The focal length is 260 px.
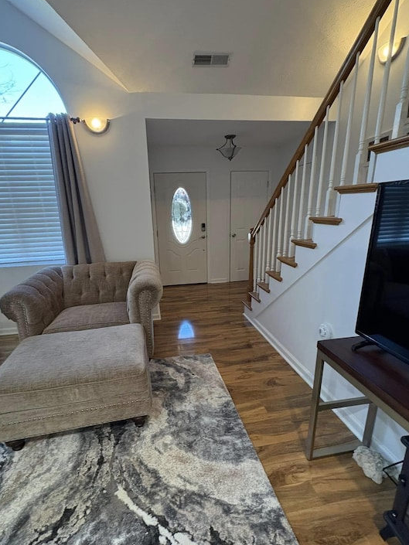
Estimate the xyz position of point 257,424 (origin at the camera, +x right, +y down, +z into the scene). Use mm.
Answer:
(329, 970, 1650)

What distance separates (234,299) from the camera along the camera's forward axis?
3893 mm

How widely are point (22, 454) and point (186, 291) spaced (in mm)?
3066

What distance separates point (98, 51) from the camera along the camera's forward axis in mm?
2327

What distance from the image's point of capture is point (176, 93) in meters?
2.81

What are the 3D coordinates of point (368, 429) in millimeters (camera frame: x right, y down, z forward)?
(898, 871, 1463)

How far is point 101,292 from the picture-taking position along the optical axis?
8.79 feet

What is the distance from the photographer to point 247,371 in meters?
2.19

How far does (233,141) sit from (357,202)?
295cm

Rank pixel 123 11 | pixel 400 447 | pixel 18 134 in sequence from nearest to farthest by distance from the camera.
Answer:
pixel 400 447, pixel 123 11, pixel 18 134

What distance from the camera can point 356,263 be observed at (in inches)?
60.7

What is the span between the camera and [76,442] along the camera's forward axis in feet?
4.92

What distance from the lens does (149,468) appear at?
134 cm

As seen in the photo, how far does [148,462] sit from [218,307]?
7.72 ft

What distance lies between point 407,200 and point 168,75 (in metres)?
2.58

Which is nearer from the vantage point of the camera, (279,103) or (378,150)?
(378,150)

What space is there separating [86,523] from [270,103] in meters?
3.82

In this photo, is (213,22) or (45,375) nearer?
(45,375)

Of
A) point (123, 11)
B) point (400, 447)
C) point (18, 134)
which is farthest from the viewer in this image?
point (18, 134)

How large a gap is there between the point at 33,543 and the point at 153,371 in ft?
4.05

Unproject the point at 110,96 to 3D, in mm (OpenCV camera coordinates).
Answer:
(-972, -1788, 2680)

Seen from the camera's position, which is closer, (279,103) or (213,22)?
(213,22)

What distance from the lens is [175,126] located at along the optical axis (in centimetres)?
312
